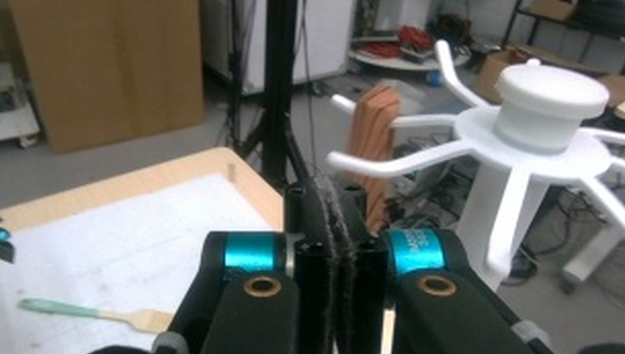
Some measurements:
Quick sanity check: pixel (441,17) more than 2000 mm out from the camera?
yes
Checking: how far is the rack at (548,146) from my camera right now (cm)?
The camera is 11.6 cm from the rack at (548,146).
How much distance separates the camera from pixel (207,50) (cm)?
Its depth is about 251.2 cm.
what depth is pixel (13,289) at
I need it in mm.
It's roughly 555 mm from the lens.
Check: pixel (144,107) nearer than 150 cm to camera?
no
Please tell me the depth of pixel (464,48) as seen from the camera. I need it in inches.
125.9 in.
